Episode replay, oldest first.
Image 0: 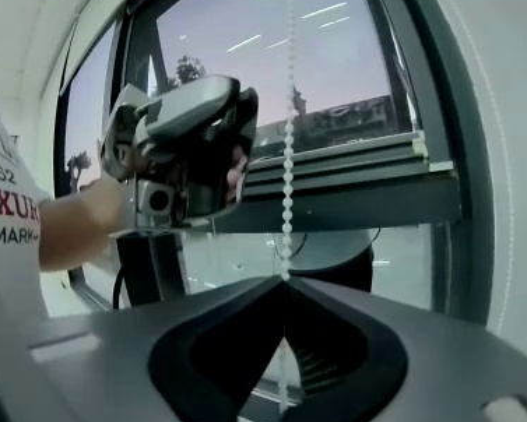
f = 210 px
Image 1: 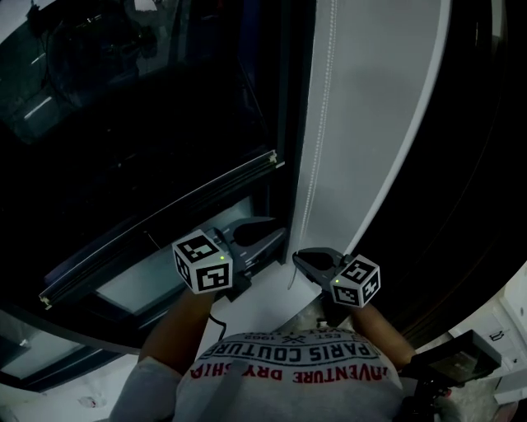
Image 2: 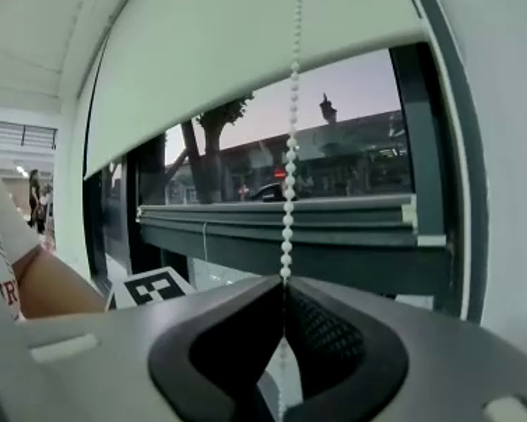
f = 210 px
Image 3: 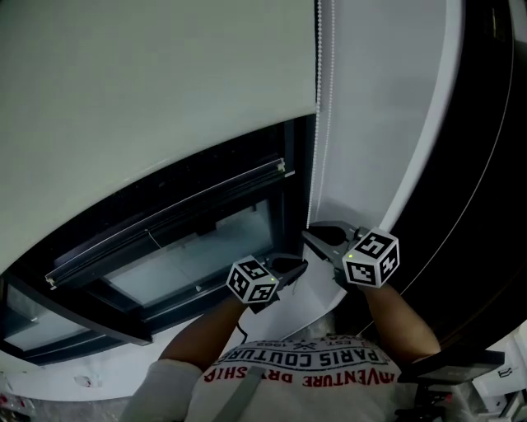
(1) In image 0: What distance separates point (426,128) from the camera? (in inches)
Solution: The scene depth at point (426,128) is 8.5 inches.
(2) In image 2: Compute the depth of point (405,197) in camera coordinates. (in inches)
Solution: The distance between the lens and point (405,197) is 8.5 inches.
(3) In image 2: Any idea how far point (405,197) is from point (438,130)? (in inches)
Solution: The distance from point (405,197) to point (438,130) is 3.4 inches.
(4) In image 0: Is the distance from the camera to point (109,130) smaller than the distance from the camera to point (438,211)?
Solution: yes
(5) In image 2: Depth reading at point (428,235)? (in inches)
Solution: The camera sees point (428,235) at a depth of 7.8 inches.
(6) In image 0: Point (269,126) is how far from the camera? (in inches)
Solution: The image puts point (269,126) at a depth of 14.9 inches.
